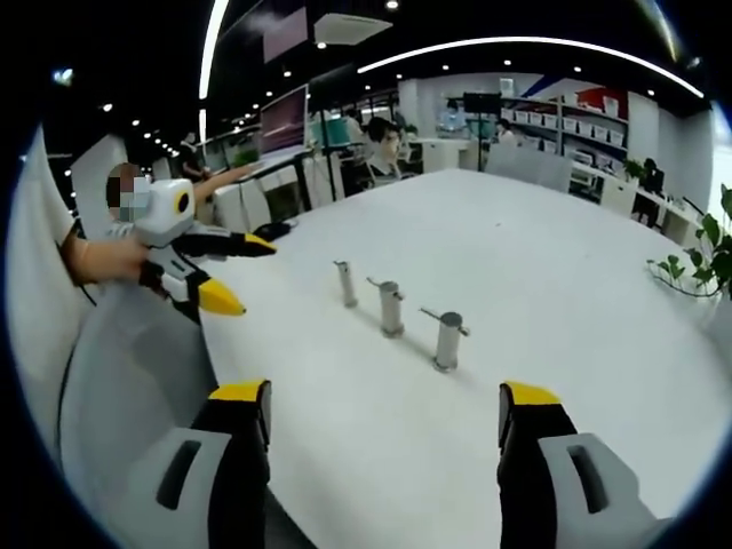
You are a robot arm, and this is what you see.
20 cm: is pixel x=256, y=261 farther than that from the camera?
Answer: yes
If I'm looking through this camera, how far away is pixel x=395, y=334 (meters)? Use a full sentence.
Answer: In camera coordinates, pixel x=395, y=334 has a depth of 0.27 m.
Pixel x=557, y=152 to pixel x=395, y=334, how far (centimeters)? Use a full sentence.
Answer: Taking depth into account, pixel x=557, y=152 and pixel x=395, y=334 are 519 cm apart.
